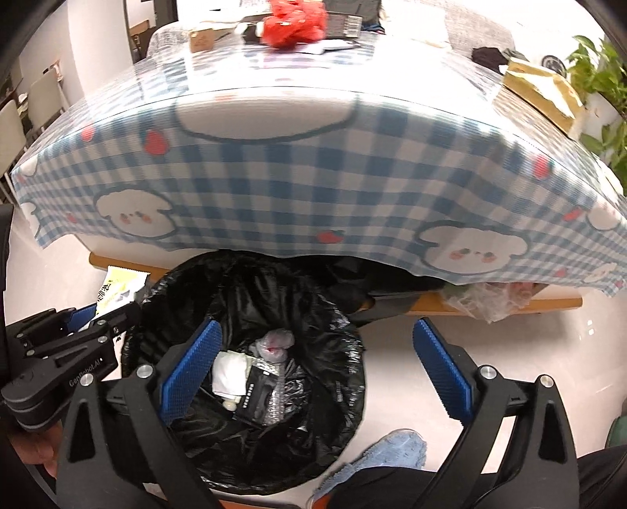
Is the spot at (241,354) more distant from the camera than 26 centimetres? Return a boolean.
true

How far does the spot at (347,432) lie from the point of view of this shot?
18.0 centimetres

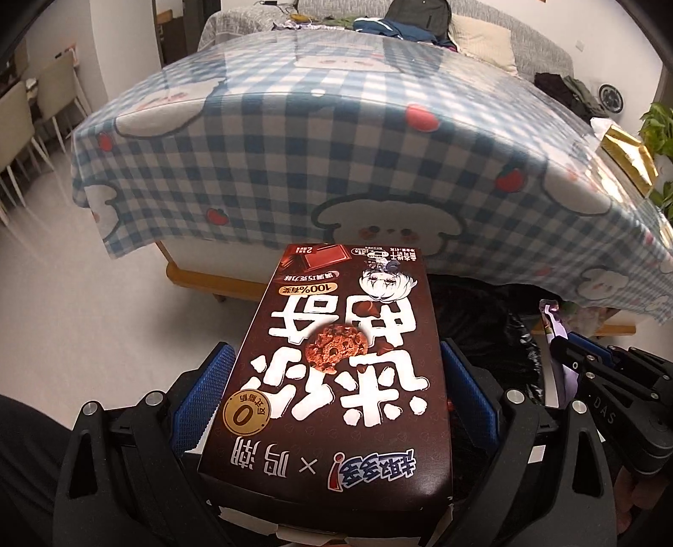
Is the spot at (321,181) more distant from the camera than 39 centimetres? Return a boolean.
false

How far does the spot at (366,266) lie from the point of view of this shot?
15.0 centimetres

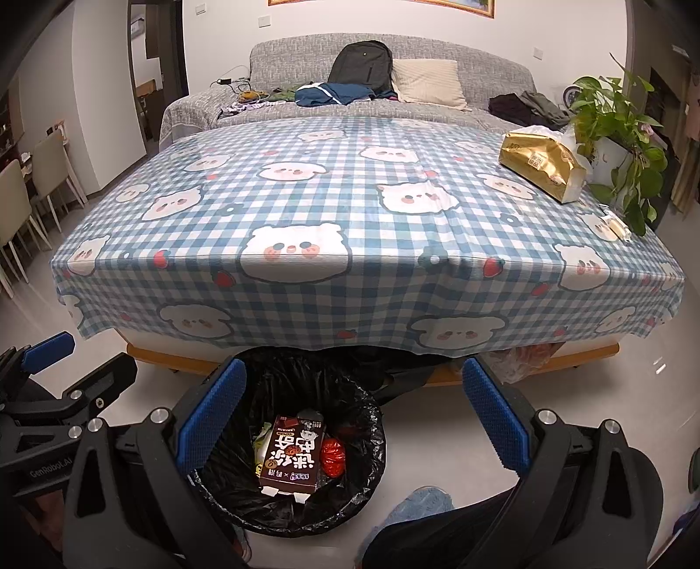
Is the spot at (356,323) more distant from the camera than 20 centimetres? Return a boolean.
true

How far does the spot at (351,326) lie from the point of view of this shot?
30.8 centimetres

